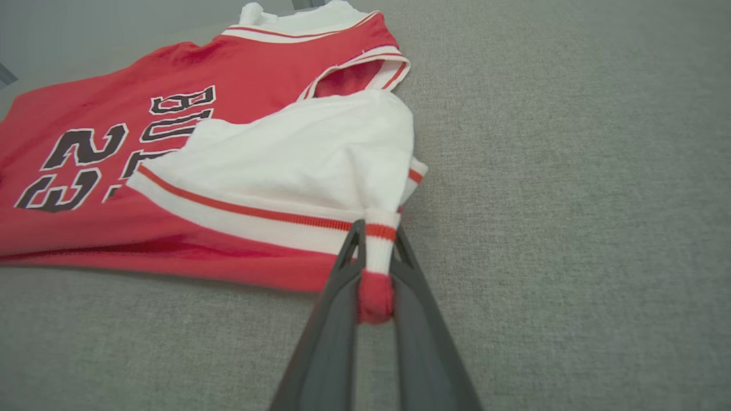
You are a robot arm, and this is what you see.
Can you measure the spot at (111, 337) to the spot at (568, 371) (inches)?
Estimated: 8.1 inches.
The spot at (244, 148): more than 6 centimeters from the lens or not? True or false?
True.
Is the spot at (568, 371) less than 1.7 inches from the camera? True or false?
False.
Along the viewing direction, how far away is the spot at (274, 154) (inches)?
Around 5.2 inches.
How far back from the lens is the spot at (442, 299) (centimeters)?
Close to 11.9 centimeters.
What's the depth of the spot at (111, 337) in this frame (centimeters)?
The spot at (111, 337) sits about 13.6 centimeters away.
